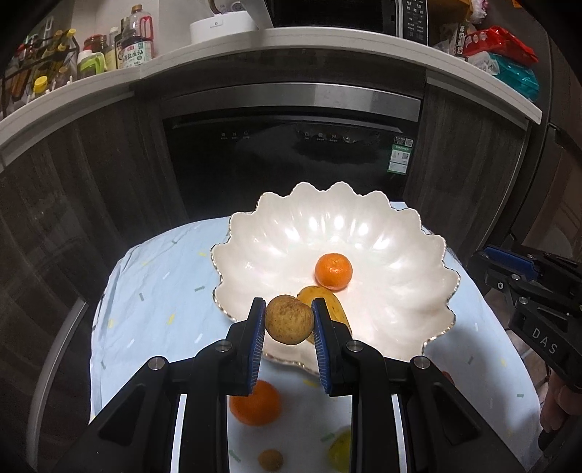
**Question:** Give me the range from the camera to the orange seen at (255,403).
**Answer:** 6.0 inches from the camera.

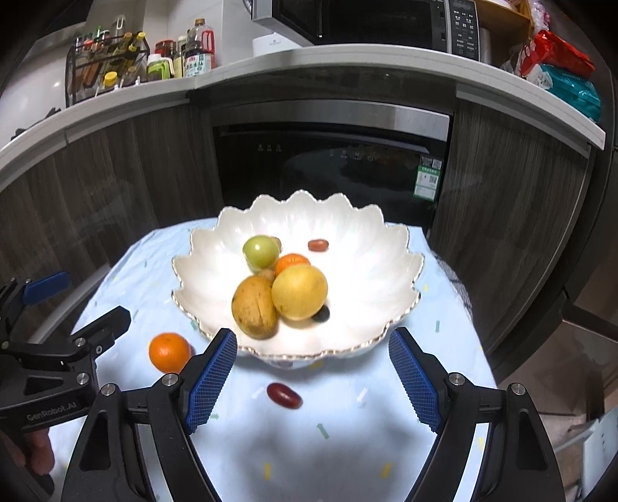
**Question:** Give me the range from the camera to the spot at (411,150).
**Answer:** 14.9 inches from the camera.

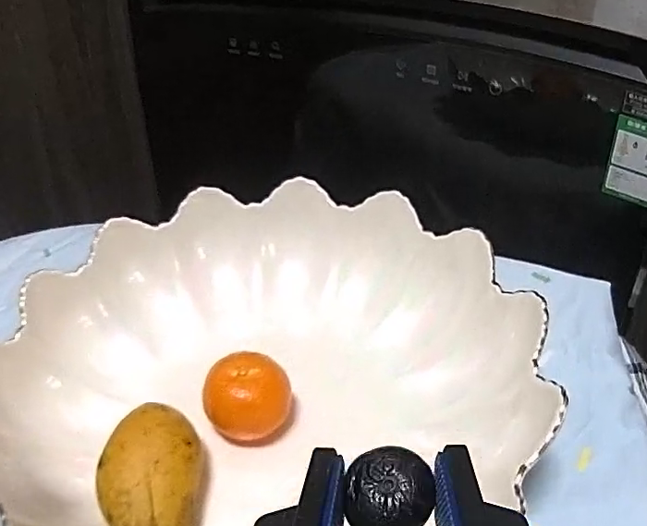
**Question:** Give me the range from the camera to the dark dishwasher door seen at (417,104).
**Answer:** 18.1 inches from the camera.

